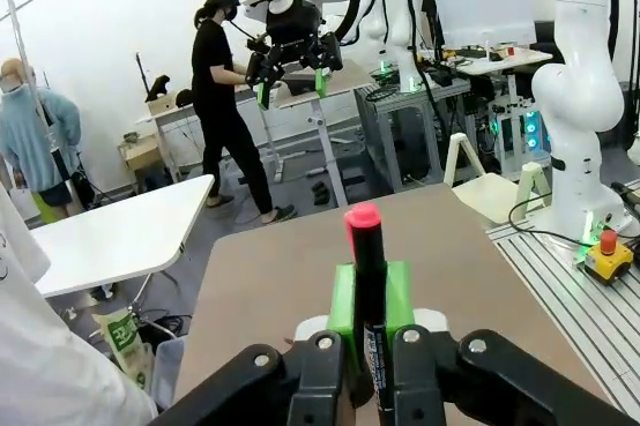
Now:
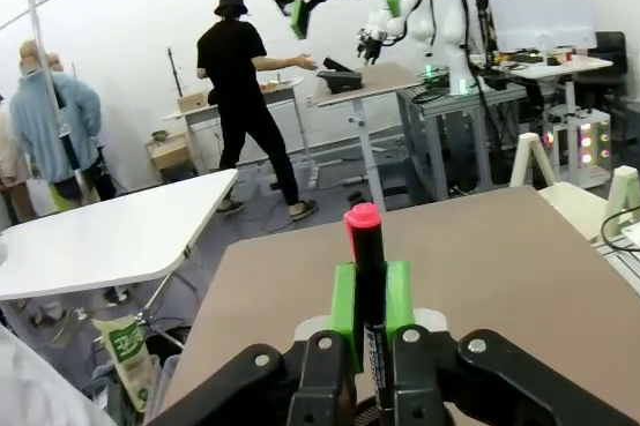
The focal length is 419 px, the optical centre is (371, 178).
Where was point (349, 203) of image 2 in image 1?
[313, 193]
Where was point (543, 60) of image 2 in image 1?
[486, 56]
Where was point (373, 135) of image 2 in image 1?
[334, 126]
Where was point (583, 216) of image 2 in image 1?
[504, 203]
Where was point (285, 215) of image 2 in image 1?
[254, 207]
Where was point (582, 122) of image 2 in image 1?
[526, 111]
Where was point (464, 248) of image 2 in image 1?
[390, 235]
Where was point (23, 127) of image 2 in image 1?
[9, 142]
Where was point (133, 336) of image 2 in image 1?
[128, 327]
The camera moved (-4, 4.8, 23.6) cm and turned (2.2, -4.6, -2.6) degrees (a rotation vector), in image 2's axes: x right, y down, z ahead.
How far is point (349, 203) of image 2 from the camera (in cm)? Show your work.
In image 1: (313, 193)
Lens distortion: small
Corrected for the turn = (313, 193) rotated by (-2.2, 4.6, 2.6) degrees = (346, 207)
Disparity in y = 207 - 203 = 4 px, too small to triangulate
Estimated depth ≈ 317.6 cm
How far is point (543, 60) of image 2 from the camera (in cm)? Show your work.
In image 1: (486, 56)
Lens distortion: too large to triangulate
Estimated depth ≈ 229.5 cm
